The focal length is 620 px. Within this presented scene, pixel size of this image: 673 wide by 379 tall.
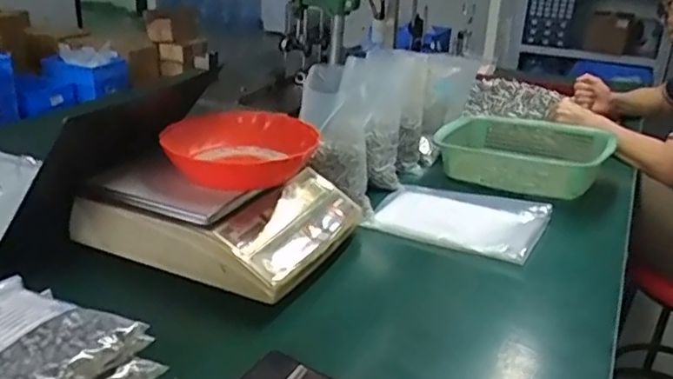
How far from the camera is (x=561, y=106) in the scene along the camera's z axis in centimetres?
138.7

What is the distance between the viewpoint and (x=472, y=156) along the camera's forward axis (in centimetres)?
108.8

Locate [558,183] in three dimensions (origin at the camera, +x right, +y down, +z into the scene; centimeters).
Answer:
(36.8, -0.9, 102.4)

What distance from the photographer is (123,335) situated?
21.51 inches

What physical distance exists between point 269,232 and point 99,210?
0.727 feet

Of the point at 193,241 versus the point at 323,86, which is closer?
the point at 193,241

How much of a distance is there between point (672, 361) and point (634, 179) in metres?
0.820

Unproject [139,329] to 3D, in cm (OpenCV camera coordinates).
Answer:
(-17.7, 12.7, 55.7)

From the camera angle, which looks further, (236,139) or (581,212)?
(581,212)

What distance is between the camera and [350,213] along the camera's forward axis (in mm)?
939

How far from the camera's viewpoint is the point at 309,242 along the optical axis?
2.650 ft

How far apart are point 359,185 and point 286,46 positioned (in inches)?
29.76

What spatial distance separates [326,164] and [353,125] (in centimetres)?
9.1

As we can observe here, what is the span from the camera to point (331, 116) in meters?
0.994

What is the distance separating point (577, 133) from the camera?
1163mm

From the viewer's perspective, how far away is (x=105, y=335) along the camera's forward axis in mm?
535

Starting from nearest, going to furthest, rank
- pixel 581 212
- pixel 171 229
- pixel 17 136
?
pixel 171 229 < pixel 581 212 < pixel 17 136

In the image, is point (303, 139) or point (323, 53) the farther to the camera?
point (323, 53)

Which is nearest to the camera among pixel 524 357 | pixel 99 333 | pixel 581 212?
pixel 99 333

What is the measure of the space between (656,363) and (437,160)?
1.049 m

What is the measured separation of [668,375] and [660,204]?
2.486 ft

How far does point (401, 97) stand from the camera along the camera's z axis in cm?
112.6

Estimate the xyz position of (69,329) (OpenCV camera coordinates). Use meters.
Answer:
(-0.231, 0.121, 0.537)
